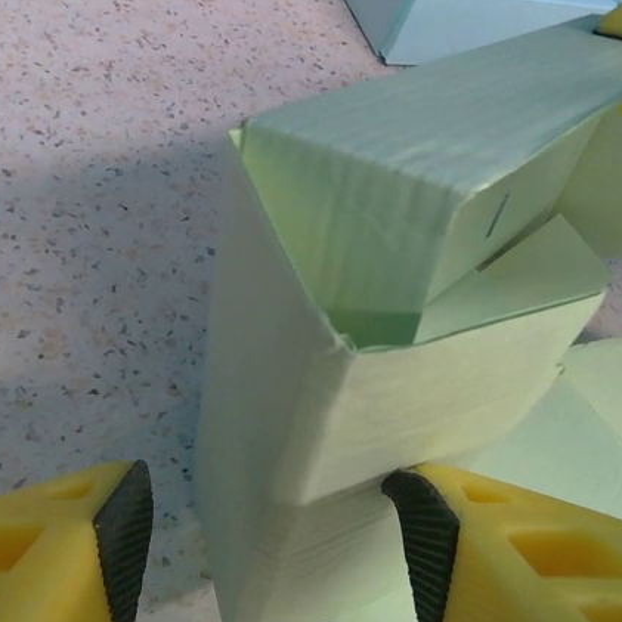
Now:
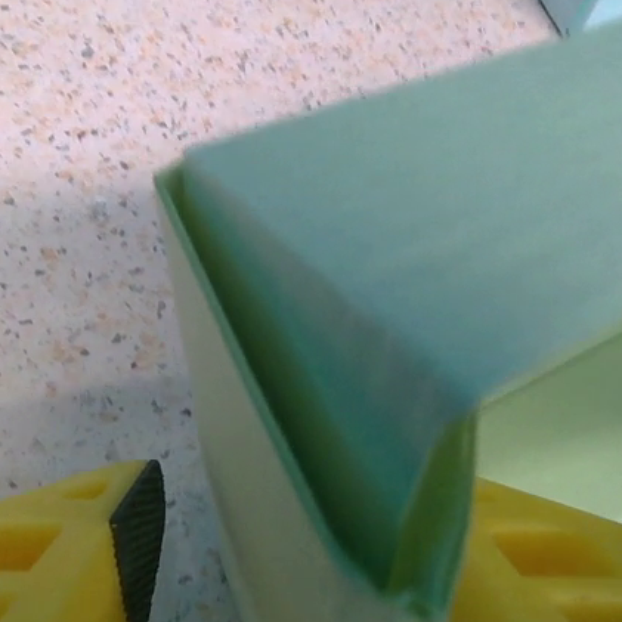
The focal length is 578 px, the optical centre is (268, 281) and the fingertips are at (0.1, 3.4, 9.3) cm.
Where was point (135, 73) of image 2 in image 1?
[5, 80]
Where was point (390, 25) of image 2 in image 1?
[237, 41]
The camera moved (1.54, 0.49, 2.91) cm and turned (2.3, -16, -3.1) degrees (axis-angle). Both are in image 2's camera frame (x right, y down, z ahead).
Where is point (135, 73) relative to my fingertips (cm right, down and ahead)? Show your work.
Same point in image 1: (5, 80)
Lens distortion: small
With the camera's turn undone = (5, 80) rotated by (-2.3, 16, 3.1) degrees = (193, 112)
Shift in x = 193 - 135 = 58 px
Pixels from centre = 193 - 268 = -75 px
Depth = (focal length * move right - pixels from centre * move ahead) / shift = (578 * 1.54 - (-75) * 2.91) / 58 = (890.12 - (-218.25)) / 58 = 1108.37 / 58 = 19.1 cm
Right of the camera = (x - centre x) * depth / focal length = (135 - 268) * 19.1 / 578 = -4.4 cm
Down from the camera = (y - centre y) * depth / focal length = (73 - 281) * 19.1 / 578 = -6.9 cm
From the fingertips = (right, down, depth) - fingertips = (-4.4, -6.9, 19.1) - (0.1, 3.4, 9.3) = (-4.5, -10.3, 9.8) cm
Would the fingertips close on that exact spot? no
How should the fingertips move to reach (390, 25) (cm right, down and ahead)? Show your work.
Same point in image 1: (237, 41)
Lens distortion: small
With the camera's turn undone = (237, 41) rotated by (-2.3, 16, 3.1) degrees = (413, 65)
Shift in y = 65 - 25 = 40 px
Pixels from centre = 65 - 281 = -216 px
Depth = (focal length * move down - pixels from centre * move ahead) / shift = (578 * 0.49 - (-216) * 2.91) / 40 = (283.22 - (-628.56)) / 40 = 911.78 / 40 = 22.8 cm
Right of the camera = (x - centre x) * depth / focal length = (390 - 268) * 22.8 / 578 = 4.8 cm
Down from the camera = (y - centre y) * depth / focal length = (25 - 281) * 22.8 / 578 = -10.1 cm
From the fingertips = (right, down, depth) - fingertips = (4.8, -10.1, 22.8) - (0.1, 3.4, 9.3) = (4.7, -13.5, 13.5) cm
Would the fingertips close on that exact spot? no
